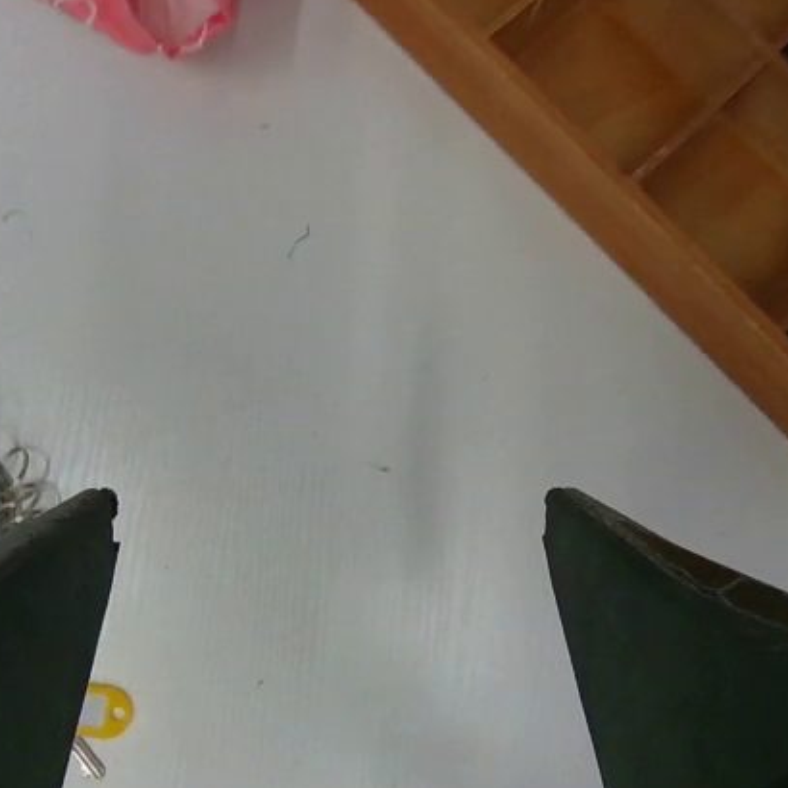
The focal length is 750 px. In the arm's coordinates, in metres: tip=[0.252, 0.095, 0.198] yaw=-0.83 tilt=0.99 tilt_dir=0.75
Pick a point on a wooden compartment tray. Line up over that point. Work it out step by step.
Wooden compartment tray: pixel (633, 77)
Going straight down, the gripper lands at: (339, 498)
Error right in the picture: about 0.135 m
Error up in the picture: about 0.192 m
Picture right, in the arm's axes = (cos(yaw), sin(yaw)) = (cos(-0.83), sin(-0.83)) = (0.675, -0.738)
Picture up, in the arm's axes = (-sin(yaw), cos(yaw)) = (0.738, 0.675)
Move = error right * picture right + error up * picture up = 0.135 * (0.675, -0.738) + 0.192 * (0.738, 0.675) = (0.233, 0.030) m
Goal = tip + move = (0.252, 0.095) + (0.233, 0.030) = (0.485, 0.125) m
Length of the move = sqrt(0.233^2 + 0.030^2) = 0.235 m
Lined up before the move (within 0.02 m)? 0.235 >= 0.02, so no
